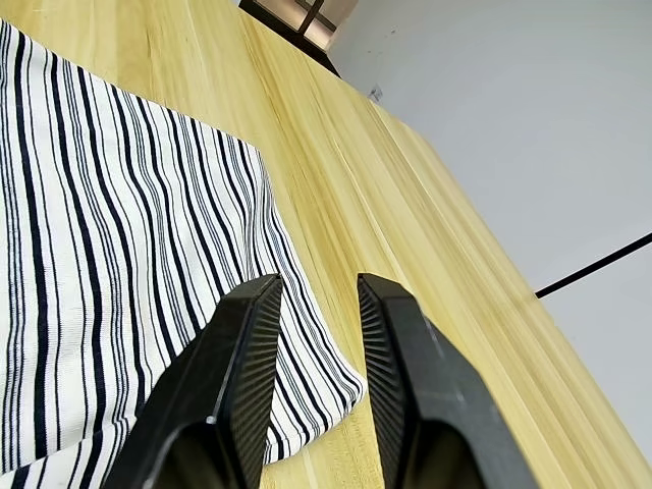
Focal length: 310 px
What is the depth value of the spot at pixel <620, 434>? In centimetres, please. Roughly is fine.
52 cm.
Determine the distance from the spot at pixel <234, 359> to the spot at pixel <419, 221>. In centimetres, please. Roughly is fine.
47 cm.
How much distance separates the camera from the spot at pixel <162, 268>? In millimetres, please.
178 mm.
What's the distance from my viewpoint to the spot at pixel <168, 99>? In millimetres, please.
270 mm.
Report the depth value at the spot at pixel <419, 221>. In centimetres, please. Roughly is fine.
49 cm.
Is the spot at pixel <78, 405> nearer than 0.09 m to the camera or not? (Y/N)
N.
